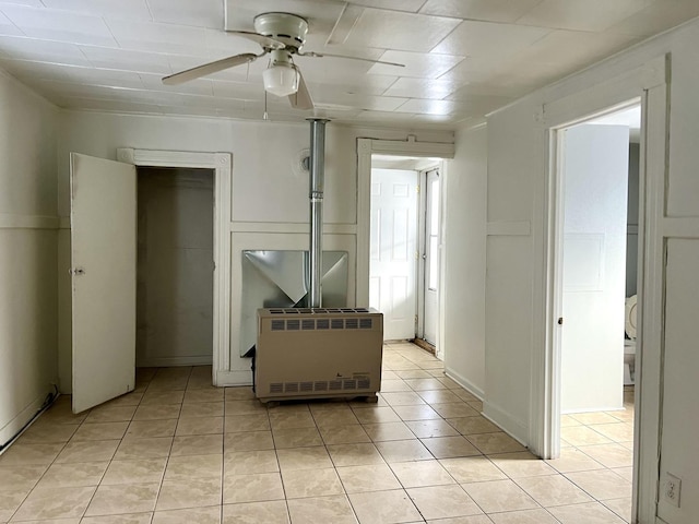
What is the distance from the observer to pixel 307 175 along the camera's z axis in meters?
4.52

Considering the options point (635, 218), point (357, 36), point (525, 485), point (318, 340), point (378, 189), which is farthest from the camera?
point (378, 189)

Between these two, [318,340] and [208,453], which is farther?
[318,340]

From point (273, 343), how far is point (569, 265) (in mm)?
2216

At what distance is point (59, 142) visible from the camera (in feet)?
13.5

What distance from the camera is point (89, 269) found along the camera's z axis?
12.4 ft

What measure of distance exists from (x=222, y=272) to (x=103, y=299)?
0.91m

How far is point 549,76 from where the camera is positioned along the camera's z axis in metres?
2.94

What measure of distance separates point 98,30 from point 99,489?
220 centimetres

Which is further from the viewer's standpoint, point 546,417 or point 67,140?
point 67,140

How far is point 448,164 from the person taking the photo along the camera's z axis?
16.0ft

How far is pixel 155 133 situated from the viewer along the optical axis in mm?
4246

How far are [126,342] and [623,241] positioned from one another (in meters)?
3.84

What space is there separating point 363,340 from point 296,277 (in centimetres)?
83

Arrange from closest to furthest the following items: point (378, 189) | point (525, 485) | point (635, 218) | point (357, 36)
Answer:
point (357, 36)
point (525, 485)
point (635, 218)
point (378, 189)

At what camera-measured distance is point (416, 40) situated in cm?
244

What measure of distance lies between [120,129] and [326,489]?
3.13 m

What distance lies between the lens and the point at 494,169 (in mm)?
3703

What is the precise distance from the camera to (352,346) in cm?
405

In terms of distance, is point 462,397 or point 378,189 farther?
point 378,189

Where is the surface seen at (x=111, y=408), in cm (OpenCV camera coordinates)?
(-171, 106, 387)

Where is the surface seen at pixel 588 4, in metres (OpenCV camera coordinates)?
(0.89, -0.96, 2.00)

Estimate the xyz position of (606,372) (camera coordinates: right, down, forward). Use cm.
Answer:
(190, 82, 397)
